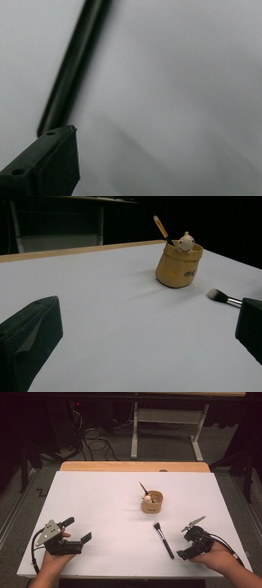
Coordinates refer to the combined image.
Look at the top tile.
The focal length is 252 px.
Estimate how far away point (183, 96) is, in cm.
12.1
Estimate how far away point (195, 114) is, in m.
0.121
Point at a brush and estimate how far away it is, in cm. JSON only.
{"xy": [73, 64], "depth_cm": 11.6}
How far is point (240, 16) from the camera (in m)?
0.120
